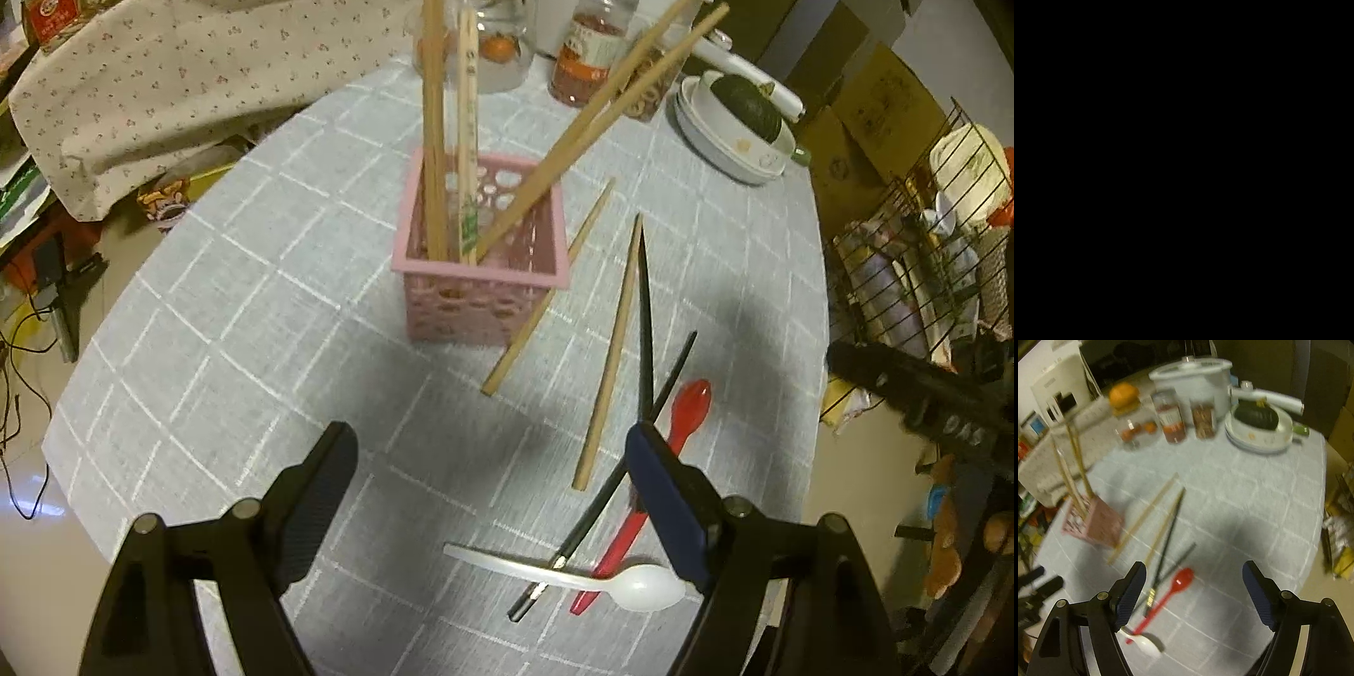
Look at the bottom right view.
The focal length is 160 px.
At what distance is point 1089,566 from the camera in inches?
10.89

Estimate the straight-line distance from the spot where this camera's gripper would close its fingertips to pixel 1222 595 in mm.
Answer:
127

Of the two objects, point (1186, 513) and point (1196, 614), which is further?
point (1186, 513)

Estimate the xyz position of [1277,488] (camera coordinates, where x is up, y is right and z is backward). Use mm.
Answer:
(42, 179, -275)

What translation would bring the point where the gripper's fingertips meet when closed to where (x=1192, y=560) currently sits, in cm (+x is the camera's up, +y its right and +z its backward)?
(-3.7, 0.2, -12.0)

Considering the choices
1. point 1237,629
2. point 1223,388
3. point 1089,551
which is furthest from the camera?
point 1223,388

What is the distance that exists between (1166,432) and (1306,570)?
41.8 cm

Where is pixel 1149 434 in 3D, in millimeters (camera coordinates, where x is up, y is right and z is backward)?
(223, -111, -438)

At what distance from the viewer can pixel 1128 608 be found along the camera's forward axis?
7.3 centimetres

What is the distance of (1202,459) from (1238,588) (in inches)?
10.69

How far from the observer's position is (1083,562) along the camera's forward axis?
283 mm

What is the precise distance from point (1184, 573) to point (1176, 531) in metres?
0.076

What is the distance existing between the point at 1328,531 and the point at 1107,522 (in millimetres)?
610

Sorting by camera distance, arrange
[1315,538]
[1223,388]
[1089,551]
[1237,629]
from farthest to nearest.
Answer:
[1223,388], [1089,551], [1315,538], [1237,629]

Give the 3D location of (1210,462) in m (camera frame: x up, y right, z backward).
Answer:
(0.099, 0.053, -0.337)

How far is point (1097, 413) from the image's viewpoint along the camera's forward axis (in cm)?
46.5

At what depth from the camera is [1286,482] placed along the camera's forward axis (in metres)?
0.277

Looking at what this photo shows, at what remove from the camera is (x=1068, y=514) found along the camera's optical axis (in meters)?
0.228

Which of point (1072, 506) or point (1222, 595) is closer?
point (1222, 595)

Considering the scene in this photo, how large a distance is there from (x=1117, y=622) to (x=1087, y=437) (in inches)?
27.66

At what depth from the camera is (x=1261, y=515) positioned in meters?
0.257

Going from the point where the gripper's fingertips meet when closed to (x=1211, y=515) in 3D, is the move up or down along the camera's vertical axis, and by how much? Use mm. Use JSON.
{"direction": "up", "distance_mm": 34}

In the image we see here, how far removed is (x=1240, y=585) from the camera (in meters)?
0.211

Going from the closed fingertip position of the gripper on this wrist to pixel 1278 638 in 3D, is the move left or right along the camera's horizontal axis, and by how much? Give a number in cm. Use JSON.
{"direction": "right", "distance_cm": 2.8}

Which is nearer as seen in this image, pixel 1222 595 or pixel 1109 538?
pixel 1222 595

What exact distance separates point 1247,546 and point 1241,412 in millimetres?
268

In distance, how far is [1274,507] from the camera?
25.9 cm
